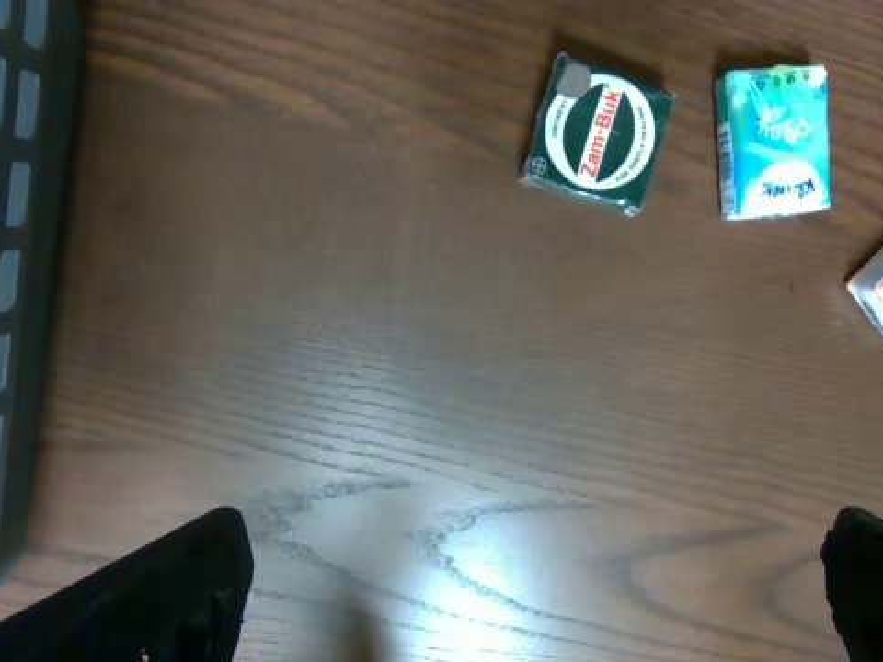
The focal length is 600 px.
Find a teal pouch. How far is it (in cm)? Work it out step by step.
Position in the image: (771, 100)
Edges: (771, 69), (776, 216)
Size in pixels = √((776 − 771)² + (216 − 69)²) = 147 px
Actual size ≈ 7.3 cm
Depth = focal length × actual size ÷ size in pixels = 600 × 7.3 ÷ 147 = 29.8 cm
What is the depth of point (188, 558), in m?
0.083
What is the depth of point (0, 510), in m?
0.288
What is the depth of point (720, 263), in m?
0.336
